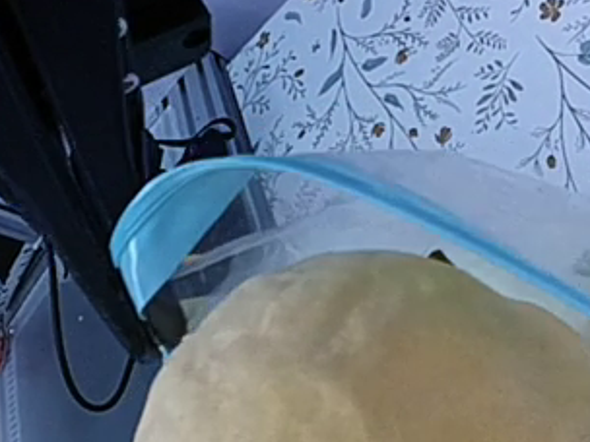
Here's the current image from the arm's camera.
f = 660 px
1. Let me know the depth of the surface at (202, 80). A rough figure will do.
~64 cm.
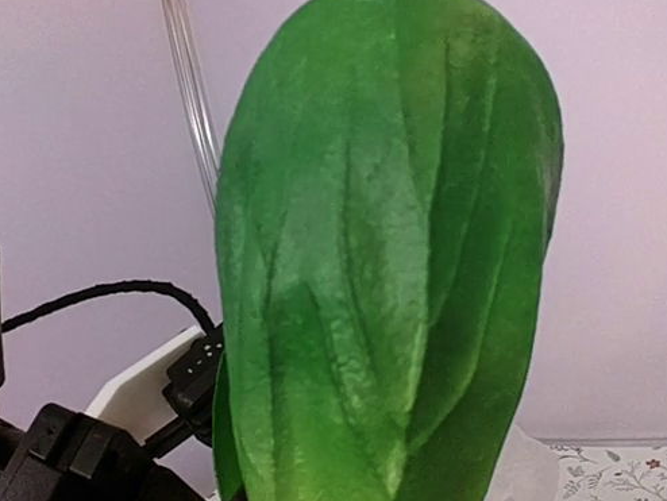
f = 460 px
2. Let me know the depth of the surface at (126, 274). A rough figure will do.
~66 cm.
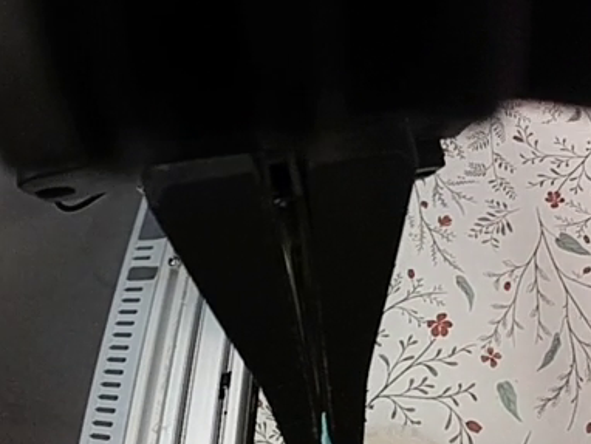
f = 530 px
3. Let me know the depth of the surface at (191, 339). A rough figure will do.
~41 cm.
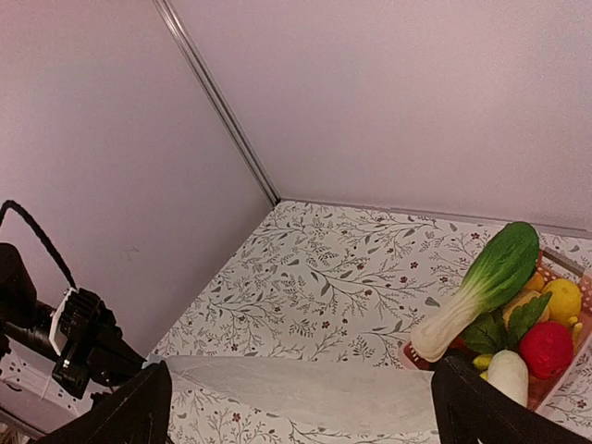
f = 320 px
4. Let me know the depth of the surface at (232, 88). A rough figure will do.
~80 cm.
